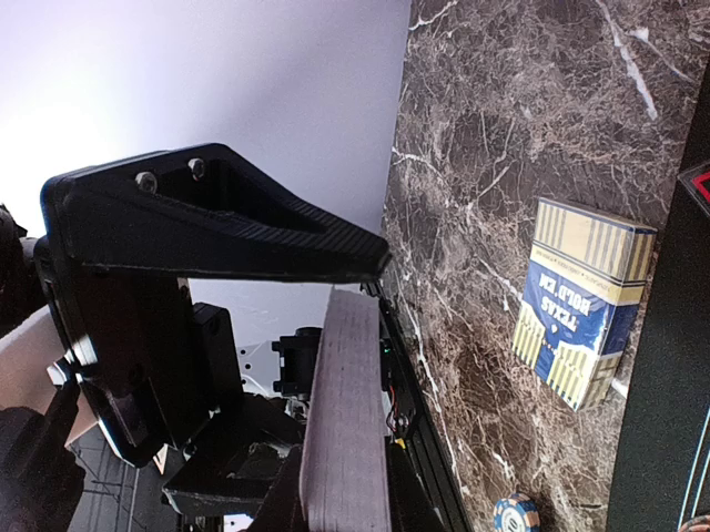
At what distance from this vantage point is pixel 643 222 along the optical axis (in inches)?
5.16

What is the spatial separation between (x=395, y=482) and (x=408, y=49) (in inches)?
18.16

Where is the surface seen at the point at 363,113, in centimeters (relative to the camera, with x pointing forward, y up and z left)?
(49.6, 21.1, -2.5)

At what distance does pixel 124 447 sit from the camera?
11.4 centimetres

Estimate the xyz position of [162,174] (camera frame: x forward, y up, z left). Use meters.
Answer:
(0.098, 0.026, 0.052)

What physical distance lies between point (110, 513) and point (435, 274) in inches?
164.40

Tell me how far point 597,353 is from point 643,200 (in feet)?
0.233

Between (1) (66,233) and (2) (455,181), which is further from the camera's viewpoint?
(2) (455,181)

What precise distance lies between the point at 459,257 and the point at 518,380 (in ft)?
0.398

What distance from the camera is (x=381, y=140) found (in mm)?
520

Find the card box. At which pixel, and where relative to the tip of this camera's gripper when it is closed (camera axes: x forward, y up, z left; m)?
(584,300), offset (0.055, 0.036, -0.108)

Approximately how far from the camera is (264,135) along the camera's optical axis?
1.621 ft

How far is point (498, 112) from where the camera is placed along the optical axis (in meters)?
0.242

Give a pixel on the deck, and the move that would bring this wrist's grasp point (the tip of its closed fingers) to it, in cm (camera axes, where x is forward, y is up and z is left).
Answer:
(346, 421), offset (-2.0, 2.0, 0.0)

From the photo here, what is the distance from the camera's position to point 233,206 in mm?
117

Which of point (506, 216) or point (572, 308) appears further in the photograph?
point (506, 216)

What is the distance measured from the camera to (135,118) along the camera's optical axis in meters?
0.446

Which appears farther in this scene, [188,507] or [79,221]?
[188,507]

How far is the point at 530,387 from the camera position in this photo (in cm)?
21.3
